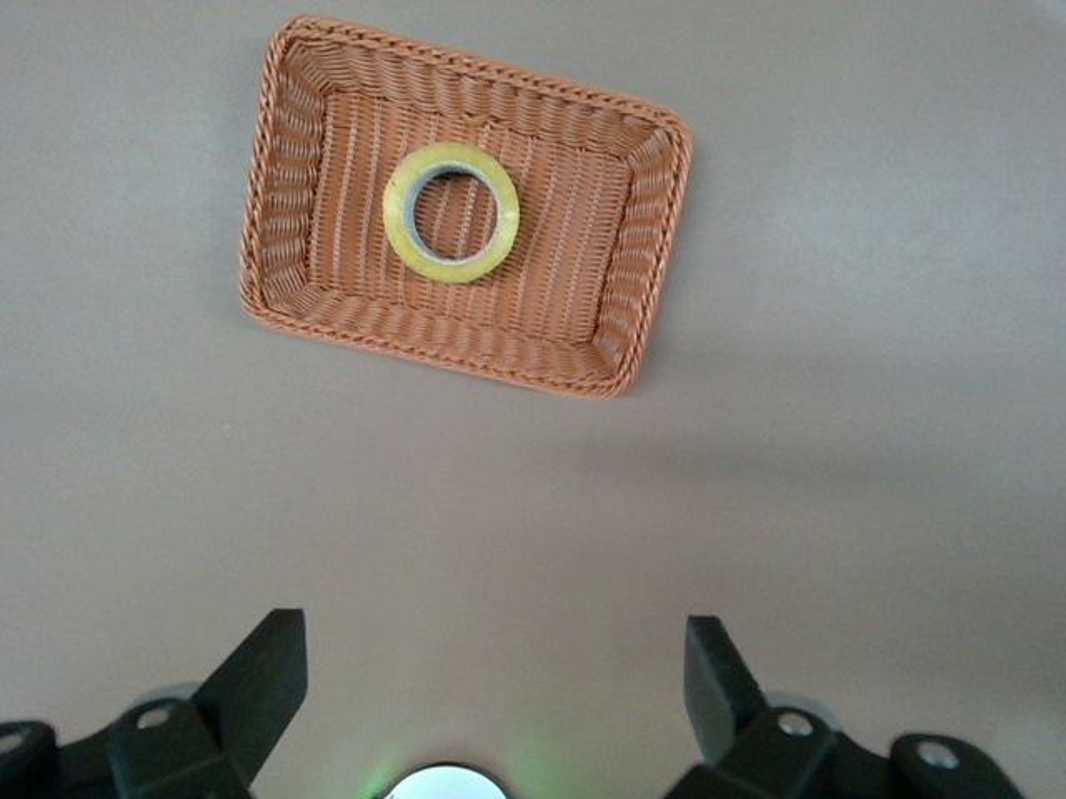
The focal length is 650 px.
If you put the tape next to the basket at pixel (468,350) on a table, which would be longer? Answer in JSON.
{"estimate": "basket"}
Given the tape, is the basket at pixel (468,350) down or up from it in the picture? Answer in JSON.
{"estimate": "down"}
